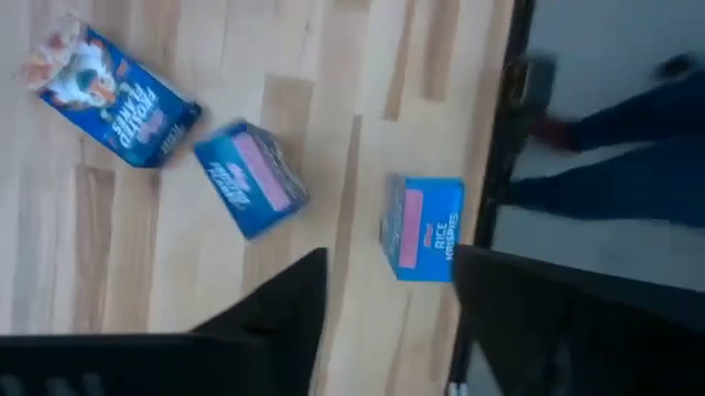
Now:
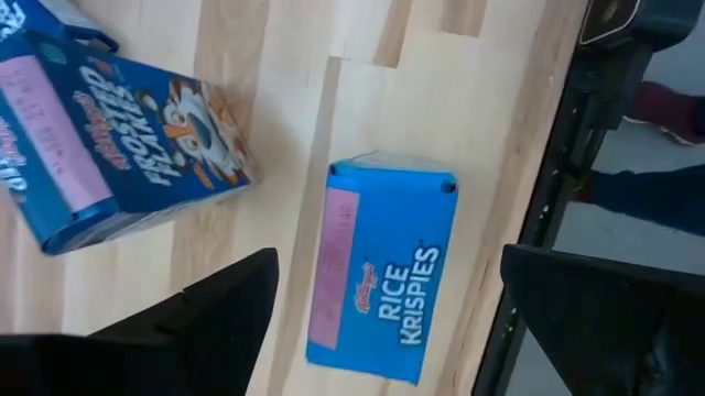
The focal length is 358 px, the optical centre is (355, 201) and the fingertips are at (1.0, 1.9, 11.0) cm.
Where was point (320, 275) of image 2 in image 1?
[406, 232]
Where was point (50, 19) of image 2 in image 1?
[176, 99]
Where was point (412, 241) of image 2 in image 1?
[447, 210]
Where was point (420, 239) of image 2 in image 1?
[450, 209]
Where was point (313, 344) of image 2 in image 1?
[402, 269]
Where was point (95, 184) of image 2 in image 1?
[283, 199]
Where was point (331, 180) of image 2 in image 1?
[407, 189]
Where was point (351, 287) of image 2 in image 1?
[421, 236]
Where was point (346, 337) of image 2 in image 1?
[420, 260]
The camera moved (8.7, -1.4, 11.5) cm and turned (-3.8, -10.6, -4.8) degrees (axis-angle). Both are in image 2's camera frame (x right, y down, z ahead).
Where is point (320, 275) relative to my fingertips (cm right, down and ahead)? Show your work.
Match in image 1: (406, 232)
Lens distortion: small
With the camera's turn undone = (406, 232) rotated by (3.8, 10.6, 4.8) degrees = (474, 216)
Shift in x = 474 - 320 = 154 px
Pixels from centre = 474 - 355 = 119 px
Depth = (focal length * move right - pixels from centre * move ahead) / shift = (358 * 8.7 - 119 * 11.5) / 154 = (3114.6 - 1368.5) / 154 = 1746.1 / 154 = 11.3 cm
Right of the camera = (x - centre x) * depth / focal length = (320 - 355) * 11.3 / 358 = -1.1 cm
Down from the camera = (y - centre y) * depth / focal length = (275 - 201) * 11.3 / 358 = 2.3 cm
Offset = (right, down, depth) - fingertips = (-1.1, 2.3, 11.3) - (1.0, 1.9, 11.0) = (-2.1, 0.4, 0.3) cm
Between the fingers? maybe
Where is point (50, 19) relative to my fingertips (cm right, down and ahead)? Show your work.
Match in image 1: (176, 99)
Lens distortion: small
With the camera's turn undone = (176, 99) rotated by (3.8, 10.6, 4.8) degrees = (259, 69)
Shift in x = 259 - 50 = 209 px
Pixels from centre = 259 - 355 = -96 px
Depth = (focal length * move right - pixels from centre * move ahead) / shift = (358 * 8.7 - (-96) * 11.5) / 209 = (3114.6 - (-1104)) / 209 = 4218.6 / 209 = 20.2 cm
Right of the camera ~ -17.5 cm
Down from the camera ~ -10.5 cm
Offset = (right, down, depth) - fingertips = (-17.5, -10.5, 20.2) - (1.0, 1.9, 11.0) = (-18.5, -12.4, 9.2) cm
Between the fingers? no
